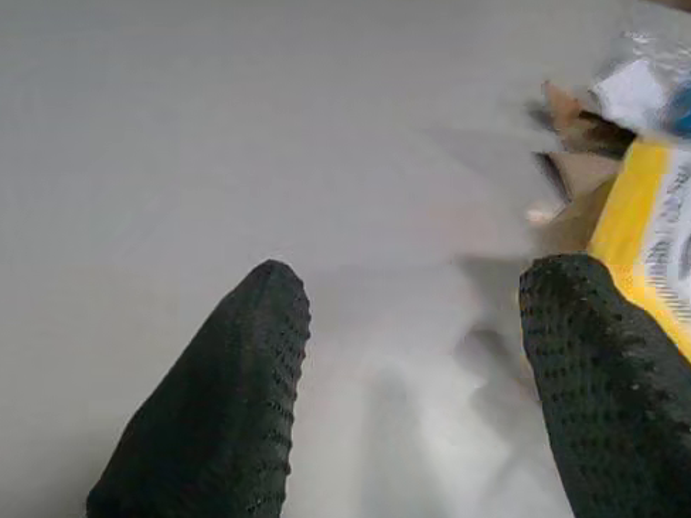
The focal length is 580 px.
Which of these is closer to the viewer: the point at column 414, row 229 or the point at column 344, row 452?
The point at column 344, row 452
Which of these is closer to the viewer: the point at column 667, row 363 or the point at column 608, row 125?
The point at column 667, row 363
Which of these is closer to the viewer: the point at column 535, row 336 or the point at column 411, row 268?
The point at column 535, row 336
